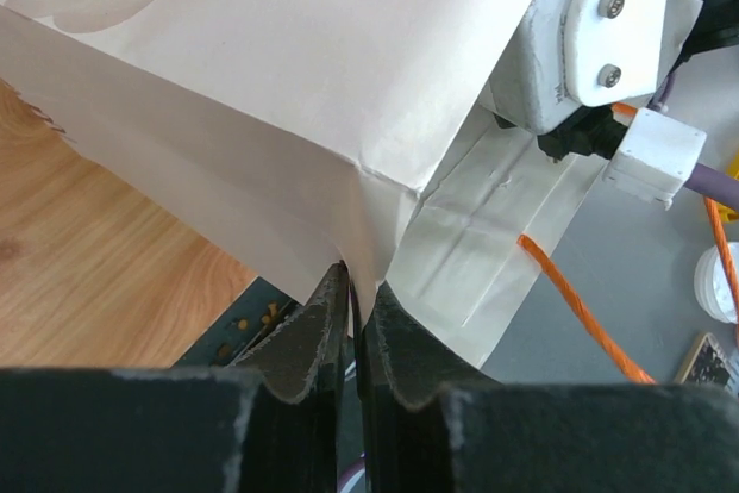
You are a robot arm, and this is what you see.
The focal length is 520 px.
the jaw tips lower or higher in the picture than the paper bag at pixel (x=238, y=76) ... Lower.
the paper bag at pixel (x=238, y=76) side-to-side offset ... Left 2 centimeters.
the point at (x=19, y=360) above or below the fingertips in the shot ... Below.
